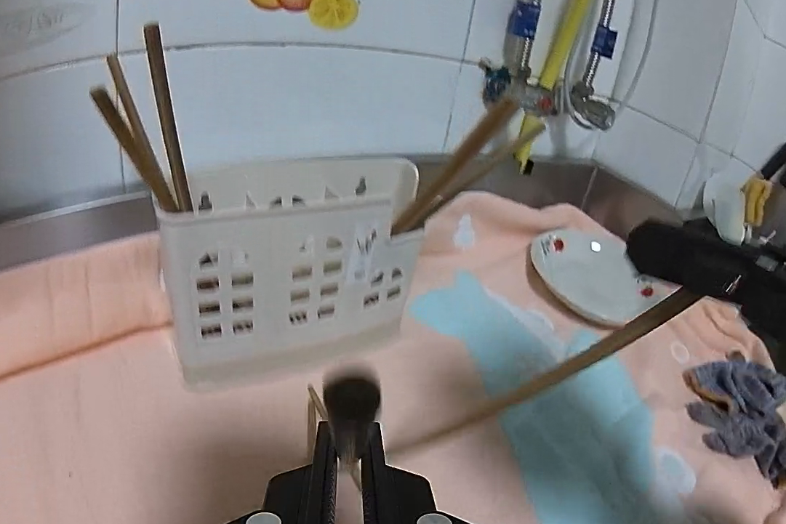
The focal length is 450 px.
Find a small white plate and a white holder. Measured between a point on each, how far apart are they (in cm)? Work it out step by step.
Small white plate: at (590, 275), depth ≈ 51.6 cm
White holder: at (286, 268), depth ≈ 28.1 cm
Difference across the image ≈ 35.0 cm
Depth difference = 51.6 - 28.1 = 23.5 cm
Total distance = sqrt(difference across the image^2 + depth difference^2) = sqrt(35.0^2 + 23.5^2) = 42.2 cm
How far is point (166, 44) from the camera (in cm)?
26.5
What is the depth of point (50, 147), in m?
0.264
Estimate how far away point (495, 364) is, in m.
0.383
